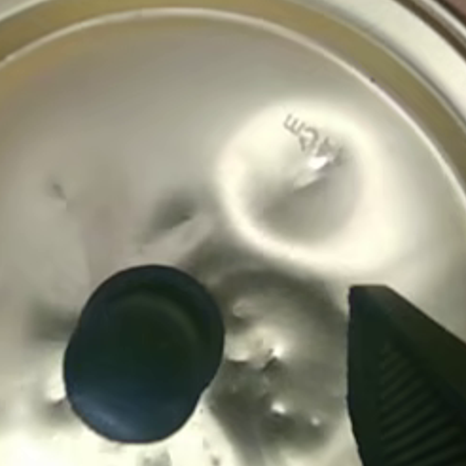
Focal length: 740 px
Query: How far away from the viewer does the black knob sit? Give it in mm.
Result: 119
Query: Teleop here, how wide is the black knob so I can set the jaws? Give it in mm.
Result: 25
